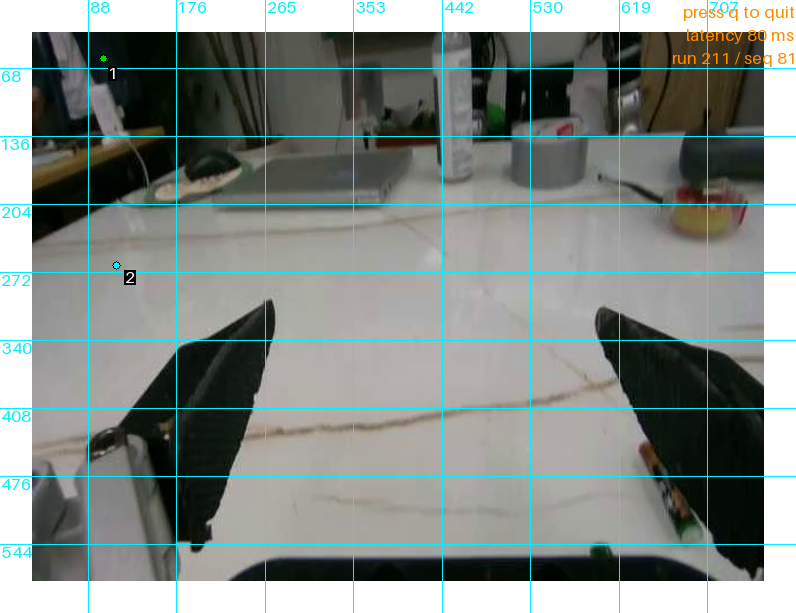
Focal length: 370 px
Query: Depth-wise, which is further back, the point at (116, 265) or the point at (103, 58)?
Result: The point at (103, 58).
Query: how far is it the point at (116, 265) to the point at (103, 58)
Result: Approx. 178.3cm.
